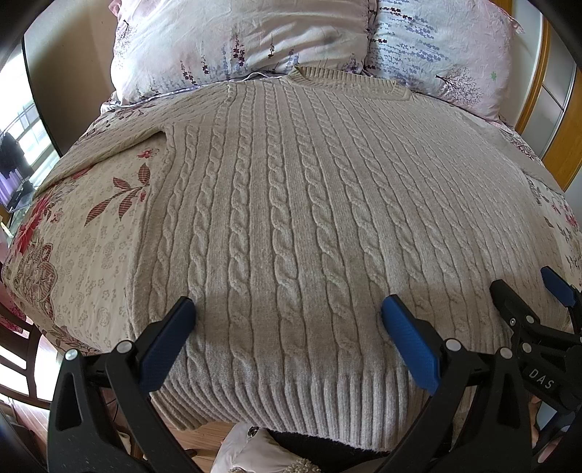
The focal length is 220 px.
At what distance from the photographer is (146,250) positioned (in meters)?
0.123

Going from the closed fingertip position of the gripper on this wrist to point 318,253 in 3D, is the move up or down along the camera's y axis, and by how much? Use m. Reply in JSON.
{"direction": "up", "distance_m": 0.026}

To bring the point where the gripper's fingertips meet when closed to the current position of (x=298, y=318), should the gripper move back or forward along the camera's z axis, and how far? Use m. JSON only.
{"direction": "back", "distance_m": 0.026}

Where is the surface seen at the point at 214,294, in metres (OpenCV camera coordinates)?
(-0.040, 0.030, 0.112)

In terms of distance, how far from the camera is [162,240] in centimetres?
13.0

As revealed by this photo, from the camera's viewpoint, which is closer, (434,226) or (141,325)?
(141,325)

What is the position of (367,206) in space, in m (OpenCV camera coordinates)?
(0.053, -0.021, 0.145)

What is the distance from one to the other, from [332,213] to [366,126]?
14.2cm

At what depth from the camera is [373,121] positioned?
0.752ft

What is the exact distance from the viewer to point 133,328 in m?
0.097

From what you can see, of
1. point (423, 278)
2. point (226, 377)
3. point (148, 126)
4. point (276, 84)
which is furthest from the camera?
point (276, 84)

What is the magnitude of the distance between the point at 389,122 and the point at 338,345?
258 millimetres

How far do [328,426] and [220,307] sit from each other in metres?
0.085

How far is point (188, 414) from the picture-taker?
0.272ft

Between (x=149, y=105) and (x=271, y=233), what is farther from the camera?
(x=149, y=105)

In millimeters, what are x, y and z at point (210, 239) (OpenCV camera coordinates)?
(-49, 1, 131)

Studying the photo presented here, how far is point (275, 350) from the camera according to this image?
0.096 m

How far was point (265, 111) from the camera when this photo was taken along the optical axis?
23.7 cm

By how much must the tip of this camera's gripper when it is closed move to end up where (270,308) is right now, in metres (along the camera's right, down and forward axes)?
(-0.010, 0.001, -0.023)

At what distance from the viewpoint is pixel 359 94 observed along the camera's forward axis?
0.283 meters

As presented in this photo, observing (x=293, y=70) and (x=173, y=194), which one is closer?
(x=173, y=194)

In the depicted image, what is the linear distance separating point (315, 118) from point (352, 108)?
6.4cm

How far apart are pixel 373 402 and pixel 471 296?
0.091 metres

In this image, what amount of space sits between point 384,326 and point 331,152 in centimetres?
14.5

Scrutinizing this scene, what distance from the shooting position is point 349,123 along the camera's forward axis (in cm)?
21.8

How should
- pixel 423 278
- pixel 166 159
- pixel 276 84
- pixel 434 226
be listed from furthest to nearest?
pixel 276 84 > pixel 166 159 > pixel 434 226 > pixel 423 278

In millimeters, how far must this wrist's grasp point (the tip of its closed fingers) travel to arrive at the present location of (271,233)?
39
